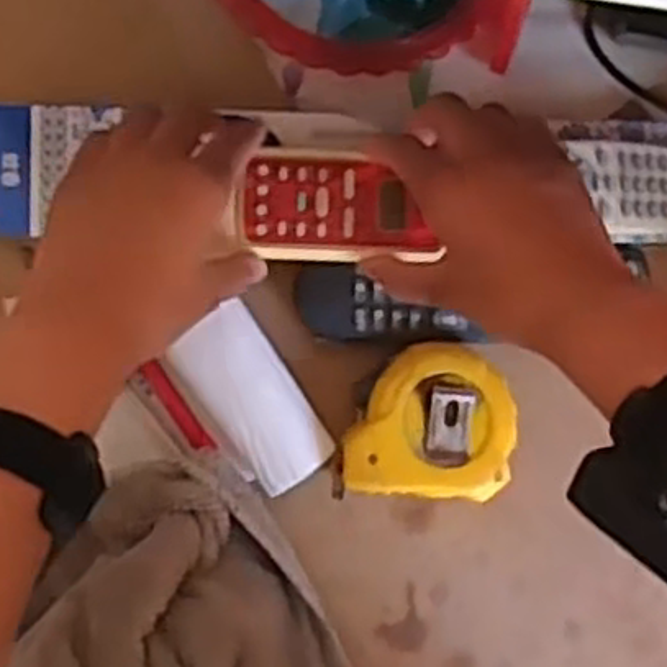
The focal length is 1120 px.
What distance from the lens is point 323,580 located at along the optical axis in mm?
571

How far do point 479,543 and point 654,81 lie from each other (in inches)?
10.79

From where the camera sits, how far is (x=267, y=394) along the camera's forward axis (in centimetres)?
54.7

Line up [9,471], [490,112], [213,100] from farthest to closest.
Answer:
[213,100], [490,112], [9,471]

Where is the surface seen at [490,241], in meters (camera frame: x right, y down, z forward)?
(0.067, -0.039, 0.478)

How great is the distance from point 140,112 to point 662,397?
26.0 centimetres

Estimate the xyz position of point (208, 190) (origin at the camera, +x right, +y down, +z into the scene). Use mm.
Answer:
(-52, -60, 471)

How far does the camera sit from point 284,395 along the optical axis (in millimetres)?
551

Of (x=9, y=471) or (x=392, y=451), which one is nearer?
(x=9, y=471)

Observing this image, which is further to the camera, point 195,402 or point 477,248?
point 195,402

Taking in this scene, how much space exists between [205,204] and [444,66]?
194mm

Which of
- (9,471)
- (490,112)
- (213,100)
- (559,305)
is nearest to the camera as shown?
(9,471)

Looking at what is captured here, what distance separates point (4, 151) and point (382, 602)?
0.961 feet

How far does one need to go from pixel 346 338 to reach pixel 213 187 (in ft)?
0.410

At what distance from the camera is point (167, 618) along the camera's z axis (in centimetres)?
48.6

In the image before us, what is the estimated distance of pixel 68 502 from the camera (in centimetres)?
40.5

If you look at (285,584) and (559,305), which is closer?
(559,305)

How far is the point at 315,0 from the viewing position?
23.10 inches

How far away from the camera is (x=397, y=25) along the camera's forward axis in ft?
1.965

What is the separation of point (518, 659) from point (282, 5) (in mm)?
363

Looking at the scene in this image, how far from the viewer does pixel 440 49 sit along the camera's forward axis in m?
0.602

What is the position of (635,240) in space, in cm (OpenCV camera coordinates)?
(16.2, -5.0, 60.1)

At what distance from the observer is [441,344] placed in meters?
0.562
